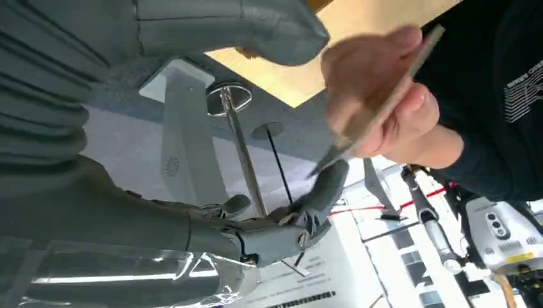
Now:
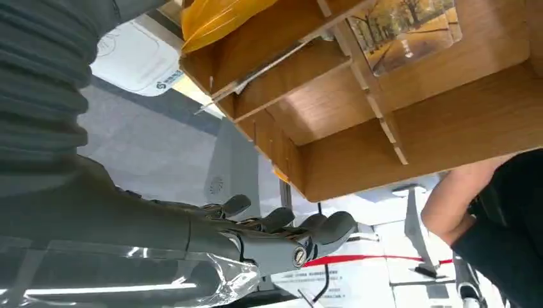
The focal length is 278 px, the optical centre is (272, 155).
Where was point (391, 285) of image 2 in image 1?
[363, 241]
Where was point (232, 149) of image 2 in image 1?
[181, 127]
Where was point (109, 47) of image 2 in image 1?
out of view
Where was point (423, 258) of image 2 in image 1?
[385, 206]
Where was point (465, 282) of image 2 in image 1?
[424, 207]
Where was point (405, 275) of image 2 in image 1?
[372, 228]
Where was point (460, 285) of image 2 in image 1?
[420, 212]
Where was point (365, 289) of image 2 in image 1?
[341, 251]
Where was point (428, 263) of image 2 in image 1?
[390, 209]
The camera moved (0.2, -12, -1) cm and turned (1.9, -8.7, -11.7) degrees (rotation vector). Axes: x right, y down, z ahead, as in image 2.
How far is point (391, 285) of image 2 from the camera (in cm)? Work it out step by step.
Match in image 1: (363, 241)
Lens distortion: small
With the camera's turn undone = (363, 241) rotated by (-1.9, 8.7, 11.7) degrees = (391, 279)
Parallax in y = 279 - 285 = -6 px, too small to triangulate
Depth by eye ≈ 515.8 cm
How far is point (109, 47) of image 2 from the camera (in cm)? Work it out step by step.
Match in image 1: out of view, so can't triangulate
Depth by eye ≈ 21.4 cm
